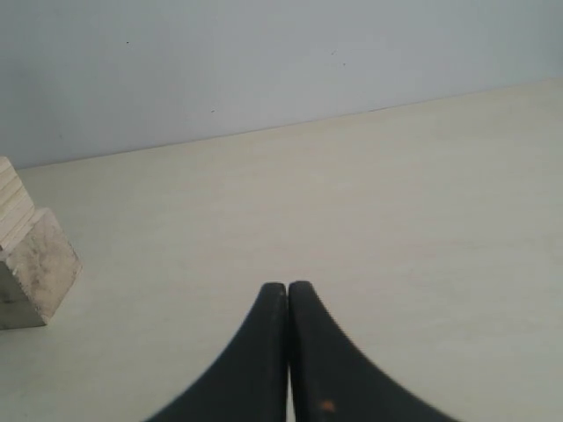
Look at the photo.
Please report the distance between the lens and the spot at pixel (553, 59). A rough figure will do. Reply in plain English.
Answer: Its depth is about 66 cm.
Tell which is farther away: the spot at pixel (475, 286) or the spot at pixel (350, 232). Reply in plain English.
Answer: It's the spot at pixel (350, 232).
Tell me which of the spot at pixel (521, 276) and the spot at pixel (68, 255) sits nearer to the lens. Reply in plain English.
Answer: The spot at pixel (521, 276) sits closer.
